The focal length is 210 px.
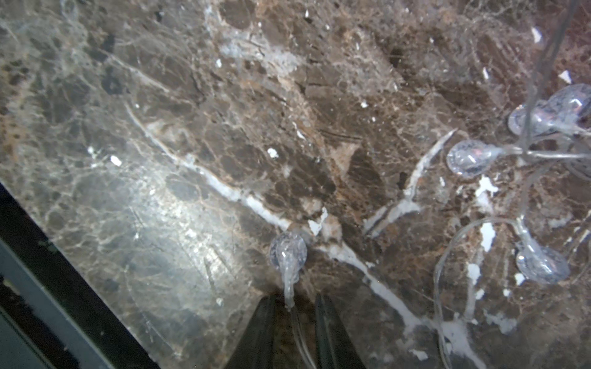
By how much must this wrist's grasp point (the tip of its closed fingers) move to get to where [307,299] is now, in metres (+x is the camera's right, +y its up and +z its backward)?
(0.007, 0.001, -0.005)

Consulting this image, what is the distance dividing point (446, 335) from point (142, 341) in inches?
5.80

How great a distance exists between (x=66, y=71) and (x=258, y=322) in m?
0.134

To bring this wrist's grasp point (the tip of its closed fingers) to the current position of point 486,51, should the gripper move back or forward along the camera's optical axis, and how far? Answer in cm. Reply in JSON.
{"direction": "forward", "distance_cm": 2.1}

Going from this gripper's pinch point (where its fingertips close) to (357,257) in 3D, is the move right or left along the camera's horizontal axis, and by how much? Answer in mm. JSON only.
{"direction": "right", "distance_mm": 32}

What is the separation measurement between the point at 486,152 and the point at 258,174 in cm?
12.4

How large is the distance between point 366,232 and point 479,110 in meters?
0.091

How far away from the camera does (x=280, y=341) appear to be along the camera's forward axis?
9.8 cm

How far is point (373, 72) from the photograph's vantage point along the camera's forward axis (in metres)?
0.109

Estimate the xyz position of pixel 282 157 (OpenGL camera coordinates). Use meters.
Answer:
(-0.005, 0.015, -0.102)

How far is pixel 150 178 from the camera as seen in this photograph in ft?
0.316

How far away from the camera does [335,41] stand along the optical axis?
0.355ft

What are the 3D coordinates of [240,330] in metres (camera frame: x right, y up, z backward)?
(-0.024, -0.061, -0.097)

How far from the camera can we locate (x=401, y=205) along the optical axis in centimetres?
10.7

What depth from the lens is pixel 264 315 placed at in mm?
79

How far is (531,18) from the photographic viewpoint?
0.393ft

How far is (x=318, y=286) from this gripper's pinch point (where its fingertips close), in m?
0.015

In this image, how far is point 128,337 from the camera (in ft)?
0.308

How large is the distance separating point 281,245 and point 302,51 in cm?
9.2

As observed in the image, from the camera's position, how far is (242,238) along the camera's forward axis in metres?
0.099

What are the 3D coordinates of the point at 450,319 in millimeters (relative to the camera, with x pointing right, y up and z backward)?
(82, -62, -107)

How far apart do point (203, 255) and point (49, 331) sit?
0.072 m
